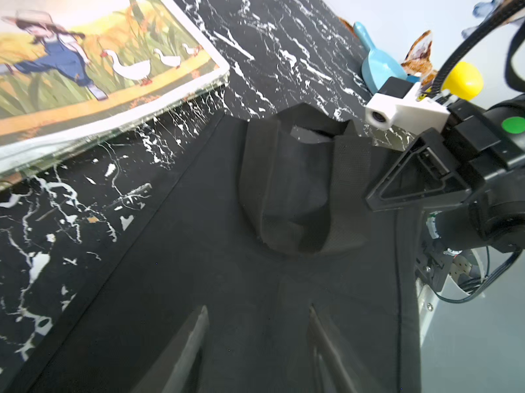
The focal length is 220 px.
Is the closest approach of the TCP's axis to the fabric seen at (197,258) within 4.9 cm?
No
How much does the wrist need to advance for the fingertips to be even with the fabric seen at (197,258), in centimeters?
11.6 cm
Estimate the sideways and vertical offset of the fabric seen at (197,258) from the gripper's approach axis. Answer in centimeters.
Left: 6.5 cm / down: 7.7 cm
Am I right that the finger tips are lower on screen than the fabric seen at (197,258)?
Yes
